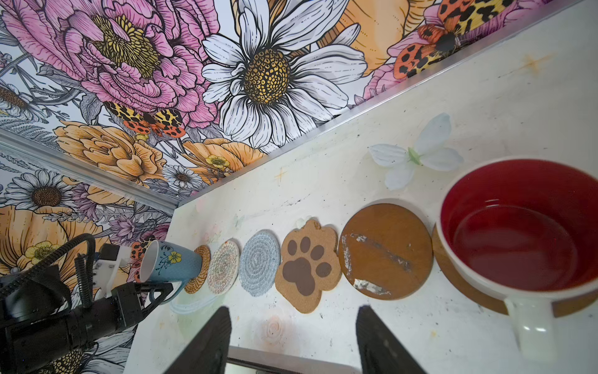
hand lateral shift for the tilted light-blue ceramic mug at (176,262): left 243 millimeters
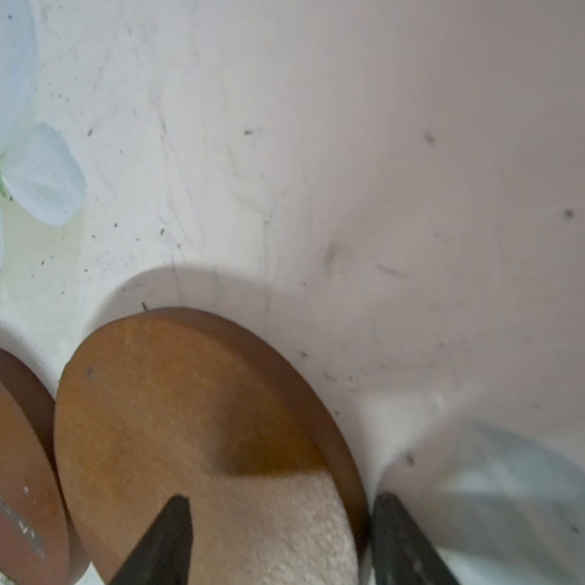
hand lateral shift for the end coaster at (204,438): left 19 millimeters
